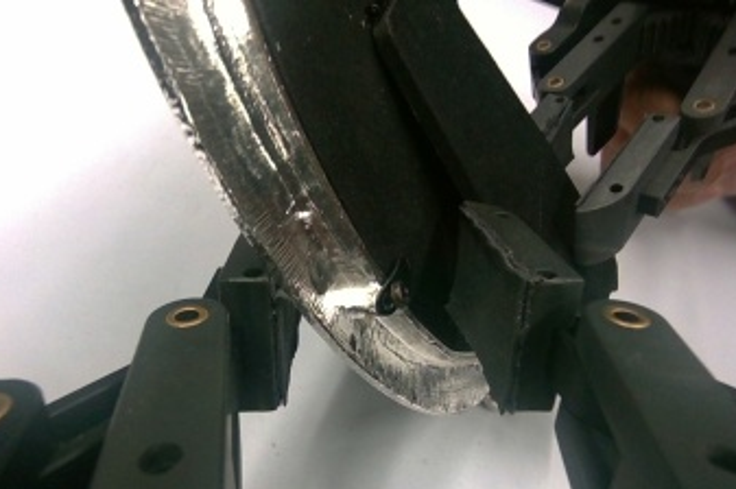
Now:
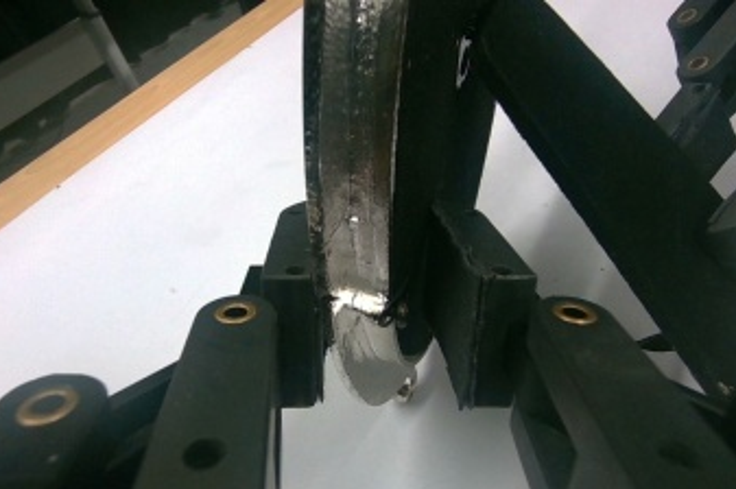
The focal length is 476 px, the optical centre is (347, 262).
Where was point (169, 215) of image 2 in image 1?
out of view
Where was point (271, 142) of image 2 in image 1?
[117, 28]
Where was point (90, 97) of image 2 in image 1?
out of view
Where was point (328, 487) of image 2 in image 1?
hidden
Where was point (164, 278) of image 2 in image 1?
out of view
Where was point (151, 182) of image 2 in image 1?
out of view
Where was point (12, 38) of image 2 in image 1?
out of view
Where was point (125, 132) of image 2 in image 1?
out of view
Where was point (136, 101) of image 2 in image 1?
out of view
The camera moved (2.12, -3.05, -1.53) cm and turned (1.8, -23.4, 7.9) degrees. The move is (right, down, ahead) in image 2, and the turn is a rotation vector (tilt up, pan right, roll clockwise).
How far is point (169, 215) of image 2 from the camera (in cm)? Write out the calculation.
Same point in image 1: out of view, so can't triangulate
Estimated depth ≈ 27.3 cm
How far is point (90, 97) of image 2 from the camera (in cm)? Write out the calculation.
Same point in image 1: out of view, so can't triangulate
Estimated depth ≈ 170.4 cm
